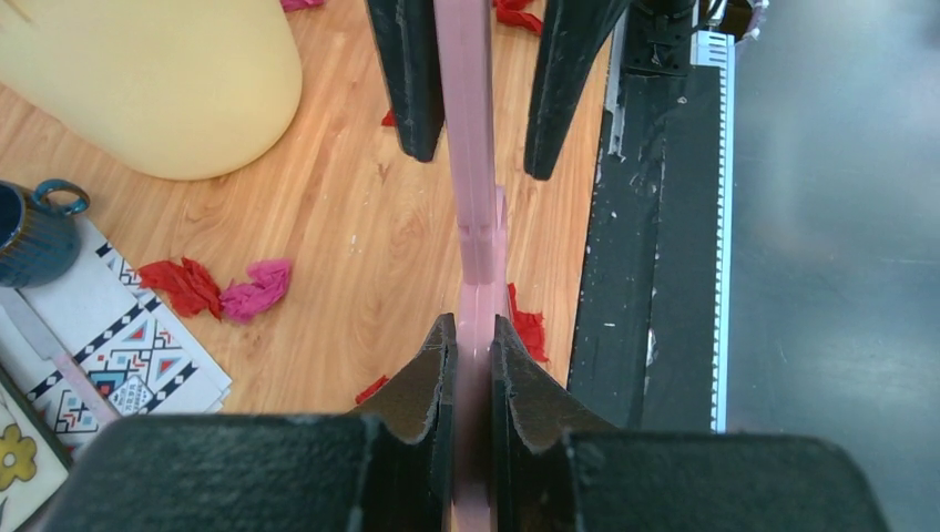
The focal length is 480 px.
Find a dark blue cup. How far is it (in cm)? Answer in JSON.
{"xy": [40, 248], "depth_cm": 39.7}
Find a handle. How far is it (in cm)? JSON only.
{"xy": [57, 185], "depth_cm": 39.9}
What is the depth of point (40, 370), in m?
0.40
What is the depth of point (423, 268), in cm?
43.4
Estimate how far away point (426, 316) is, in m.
0.42
